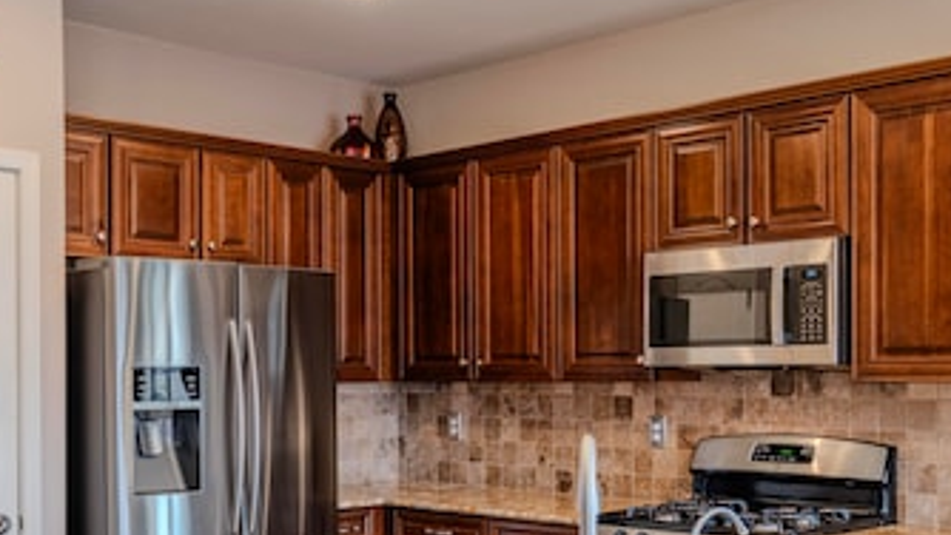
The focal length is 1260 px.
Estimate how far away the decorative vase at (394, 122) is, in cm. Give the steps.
Endpoints: (390, 91), (393, 163)
Physical span: about 31.0 cm
Span in pixels = sqrt((393 - 390)^2 + (163 - 91)^2) = 72 px
Depth = focal length * physical span / span in pixels = 1260 * 31.0 / 72 = 542.5 cm
